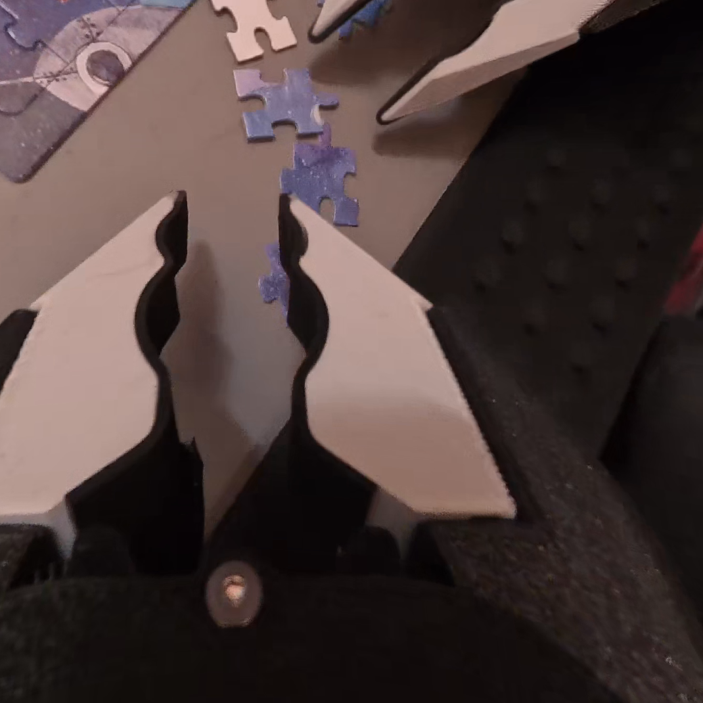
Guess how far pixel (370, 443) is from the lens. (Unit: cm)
The z-distance from the camera to pixel (370, 443) is 7.6 cm.

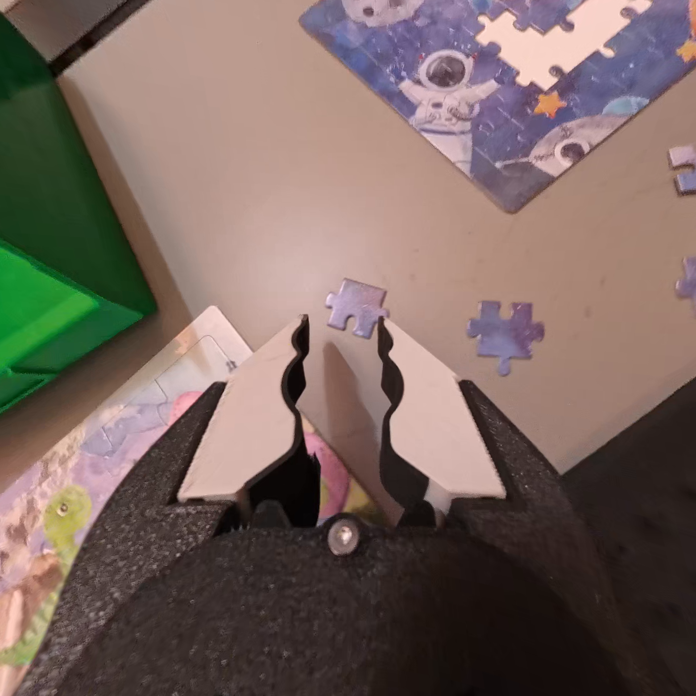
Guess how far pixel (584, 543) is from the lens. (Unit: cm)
The z-distance from the camera to pixel (584, 543) is 5.4 cm.

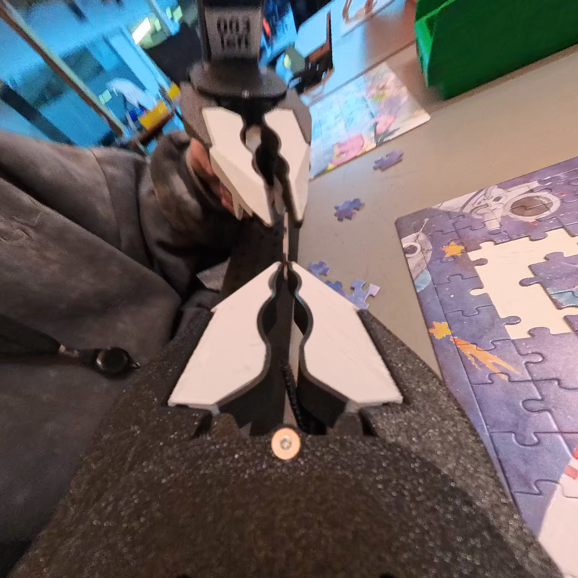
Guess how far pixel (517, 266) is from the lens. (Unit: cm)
The z-distance from the camera to pixel (517, 266) is 18.7 cm.

